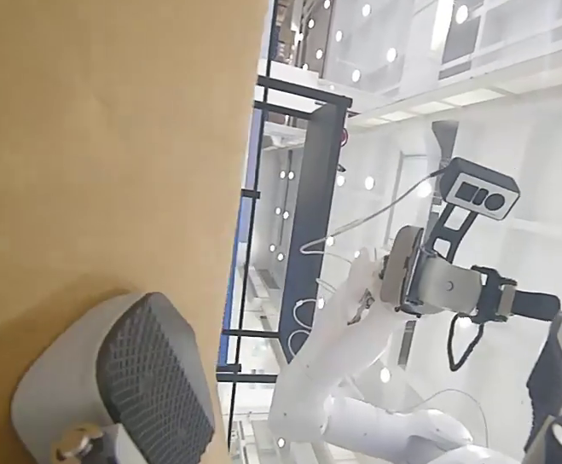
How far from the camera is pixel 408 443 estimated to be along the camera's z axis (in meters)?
0.632

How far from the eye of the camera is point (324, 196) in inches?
44.02

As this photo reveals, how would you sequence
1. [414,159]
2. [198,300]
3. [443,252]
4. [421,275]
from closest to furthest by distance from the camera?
[198,300] → [421,275] → [443,252] → [414,159]

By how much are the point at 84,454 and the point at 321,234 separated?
1064 mm

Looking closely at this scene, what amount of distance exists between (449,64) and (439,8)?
2.301 feet

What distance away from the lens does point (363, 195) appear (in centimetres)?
711.9

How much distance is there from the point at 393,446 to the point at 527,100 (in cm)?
574.1

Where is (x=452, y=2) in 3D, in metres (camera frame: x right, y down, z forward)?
(2.277, -3.081, 5.555)

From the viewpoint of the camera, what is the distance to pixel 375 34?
6.744m

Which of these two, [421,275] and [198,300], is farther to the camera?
[421,275]

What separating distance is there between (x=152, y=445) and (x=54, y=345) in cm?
3.2

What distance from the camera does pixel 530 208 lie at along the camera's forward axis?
481.9 centimetres

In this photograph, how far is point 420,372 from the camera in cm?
549.5

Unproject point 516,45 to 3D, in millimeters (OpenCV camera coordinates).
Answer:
(2804, -2269, 4800)

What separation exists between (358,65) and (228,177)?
750.8 cm

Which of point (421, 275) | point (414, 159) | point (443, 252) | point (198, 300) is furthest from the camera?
point (414, 159)

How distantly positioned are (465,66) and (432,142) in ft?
3.843

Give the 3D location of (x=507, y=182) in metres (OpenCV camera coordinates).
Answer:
(0.206, -0.048, 0.354)

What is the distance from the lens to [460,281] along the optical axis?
328 mm

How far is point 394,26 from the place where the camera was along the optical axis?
6474mm

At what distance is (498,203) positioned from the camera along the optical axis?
35.6 centimetres
